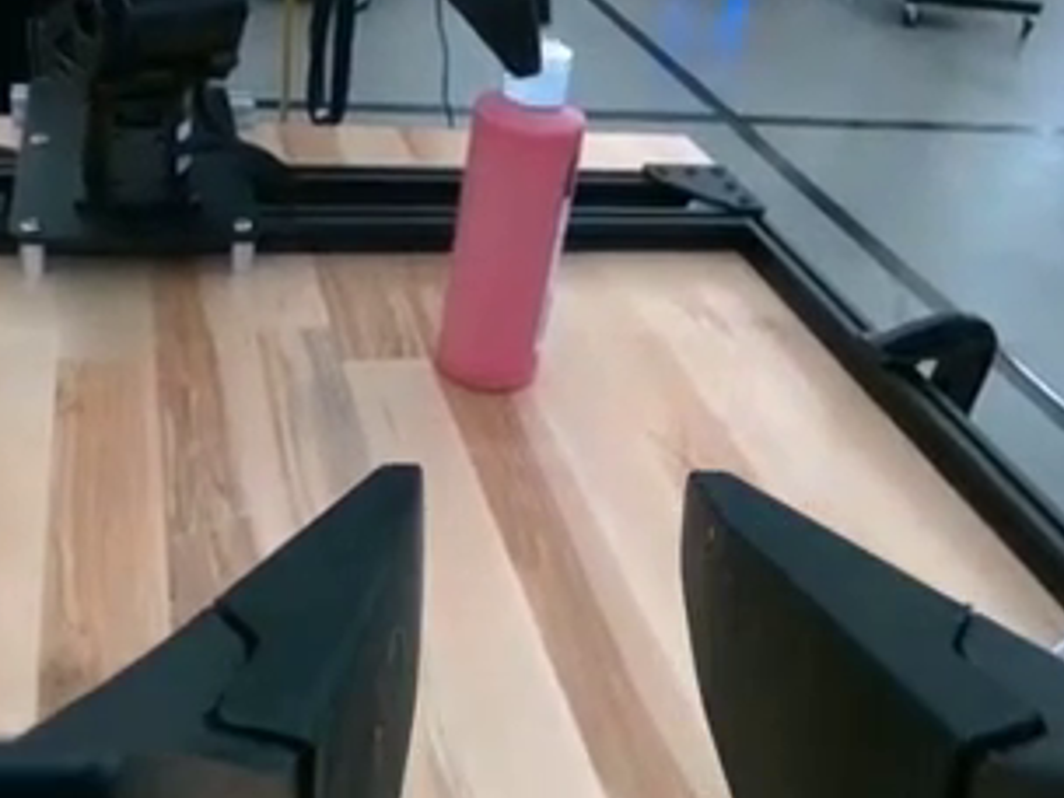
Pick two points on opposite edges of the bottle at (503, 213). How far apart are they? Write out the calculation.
True size ≈ 4.7 cm
Endpoints: (461, 206), (565, 224)
Apparent size = sqrt((565 - 461)^2 + (224 - 206)^2) = 106 px
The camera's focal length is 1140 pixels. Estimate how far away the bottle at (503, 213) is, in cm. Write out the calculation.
Depth = focal length * true size / apparent size = 1140 * 4.7 / 106 = 50.5 cm
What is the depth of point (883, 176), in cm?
324.6
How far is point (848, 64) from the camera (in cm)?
411.3
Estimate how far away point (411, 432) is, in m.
0.514
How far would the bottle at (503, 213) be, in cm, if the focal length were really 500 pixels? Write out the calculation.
Depth = focal length * true size / apparent size = 500 * 4.7 / 106 = 22.2 cm
